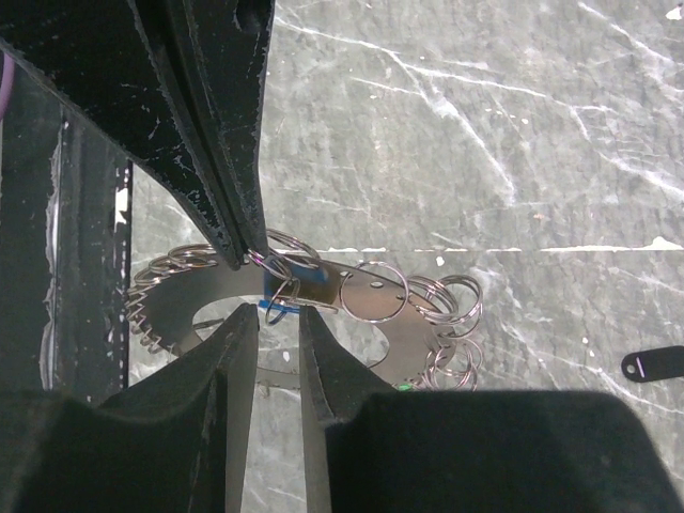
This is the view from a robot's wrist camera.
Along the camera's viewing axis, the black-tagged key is 34 cm out.
